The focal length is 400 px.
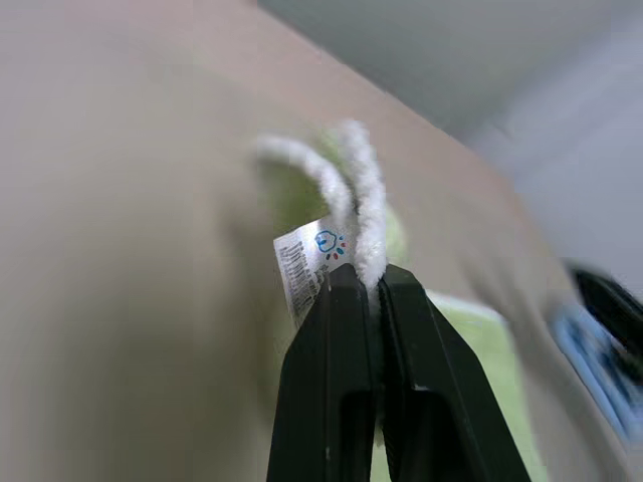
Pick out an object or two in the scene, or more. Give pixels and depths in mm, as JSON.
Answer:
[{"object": "small printed label", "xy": [306, 263], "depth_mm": 105}]

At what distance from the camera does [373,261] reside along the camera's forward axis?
0.270ft

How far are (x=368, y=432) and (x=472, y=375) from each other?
0.063ft

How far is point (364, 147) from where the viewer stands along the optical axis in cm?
10.3

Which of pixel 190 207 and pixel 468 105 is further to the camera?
pixel 468 105

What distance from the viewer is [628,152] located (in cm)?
76.7

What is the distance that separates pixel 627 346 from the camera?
10.89 inches

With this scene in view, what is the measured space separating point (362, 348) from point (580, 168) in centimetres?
92.3

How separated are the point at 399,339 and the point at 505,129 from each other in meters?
0.946

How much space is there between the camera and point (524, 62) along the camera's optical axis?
2.662ft

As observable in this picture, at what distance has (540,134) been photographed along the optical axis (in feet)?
2.768

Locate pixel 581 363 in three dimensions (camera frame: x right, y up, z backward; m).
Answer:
(0.292, -0.136, -0.441)

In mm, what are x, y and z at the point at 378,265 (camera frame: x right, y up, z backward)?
(12, -5, -82)

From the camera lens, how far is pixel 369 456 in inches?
2.66

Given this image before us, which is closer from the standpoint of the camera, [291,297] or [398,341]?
[398,341]

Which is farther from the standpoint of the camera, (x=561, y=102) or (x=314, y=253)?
(x=561, y=102)

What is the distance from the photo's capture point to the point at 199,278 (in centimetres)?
18.9

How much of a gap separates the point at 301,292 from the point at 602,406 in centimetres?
46.9
